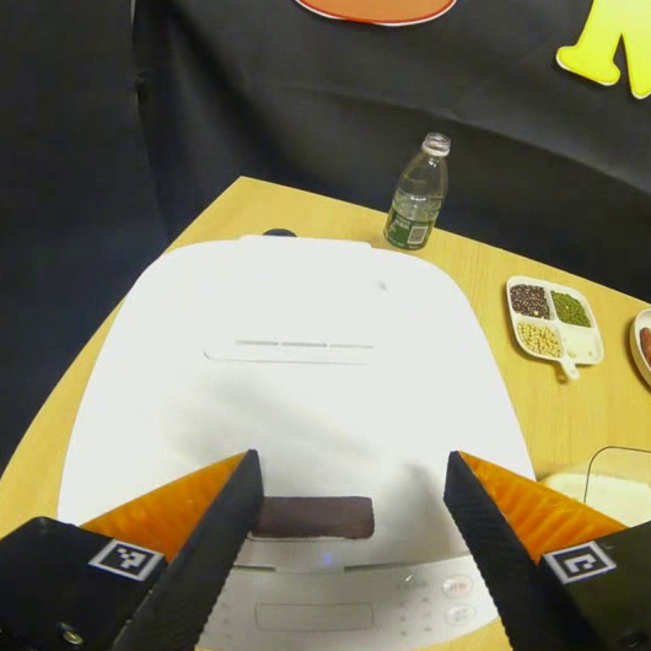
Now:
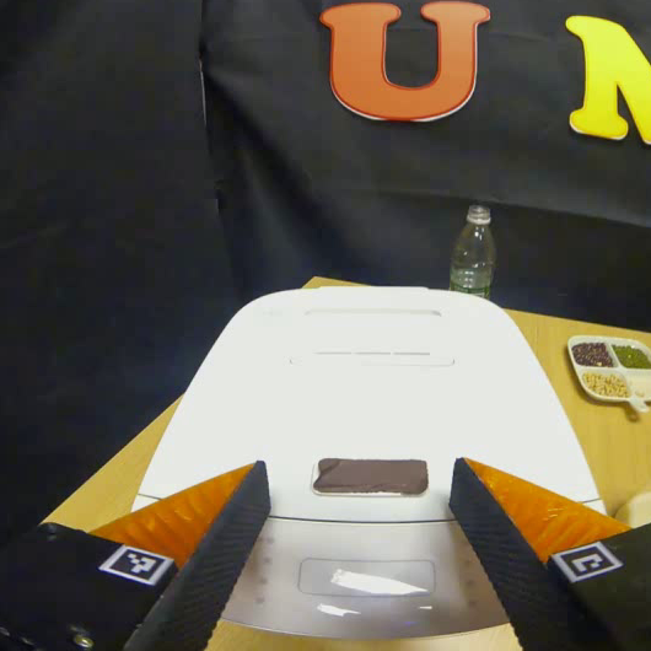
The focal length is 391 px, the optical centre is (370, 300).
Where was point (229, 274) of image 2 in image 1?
[148, 177]
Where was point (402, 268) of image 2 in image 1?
[339, 176]
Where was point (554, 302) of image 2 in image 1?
[498, 231]
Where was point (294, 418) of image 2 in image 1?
[219, 431]
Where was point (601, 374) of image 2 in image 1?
[536, 325]
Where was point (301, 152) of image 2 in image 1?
[239, 47]
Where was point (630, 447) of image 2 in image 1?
[556, 413]
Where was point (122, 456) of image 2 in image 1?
[46, 413]
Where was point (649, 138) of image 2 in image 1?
[639, 92]
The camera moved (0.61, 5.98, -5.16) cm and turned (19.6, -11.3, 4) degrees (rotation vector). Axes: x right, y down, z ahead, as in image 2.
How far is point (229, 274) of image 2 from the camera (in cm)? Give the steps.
Match in image 1: (148, 177)
Lens distortion: too large to triangulate
Estimated depth ≈ 79.4 cm
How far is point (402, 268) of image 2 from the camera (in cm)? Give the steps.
Match in image 1: (339, 176)
Lens distortion: too large to triangulate
Estimated depth ≈ 70.1 cm
